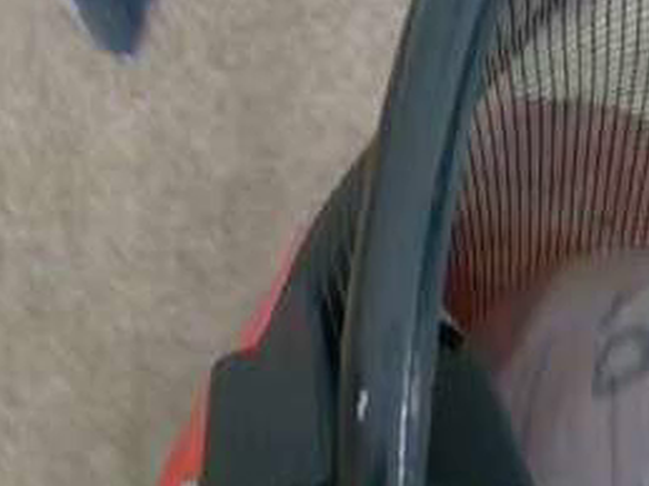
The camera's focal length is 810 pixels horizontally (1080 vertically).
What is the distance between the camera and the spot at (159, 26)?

The spot at (159, 26) appears at a camera distance of 40.9 centimeters.

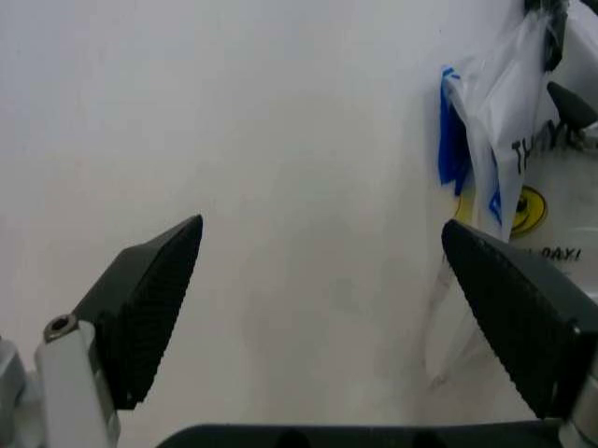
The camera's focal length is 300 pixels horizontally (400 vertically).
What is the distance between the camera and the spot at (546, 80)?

The spot at (546, 80) appears at a camera distance of 40.6 centimeters.

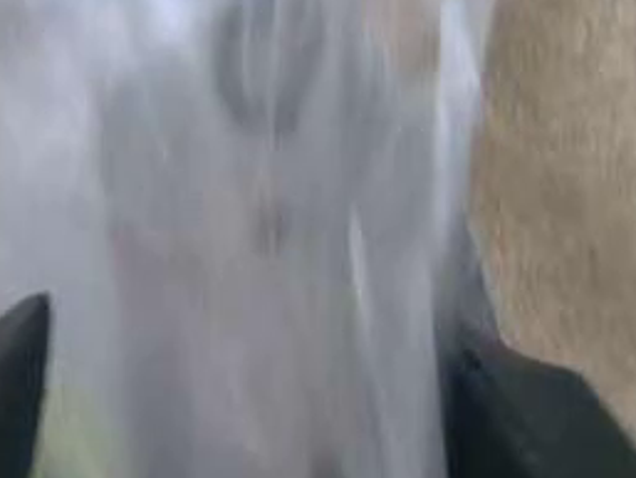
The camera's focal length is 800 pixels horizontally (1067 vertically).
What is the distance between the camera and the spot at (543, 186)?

The spot at (543, 186) appears at a camera distance of 53.9 centimeters.

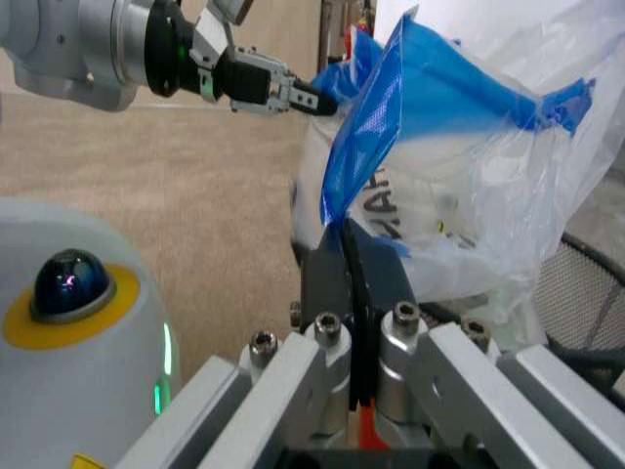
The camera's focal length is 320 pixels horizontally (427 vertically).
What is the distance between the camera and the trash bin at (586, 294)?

The trash bin at (586, 294) appears at a camera distance of 30.2 centimeters.

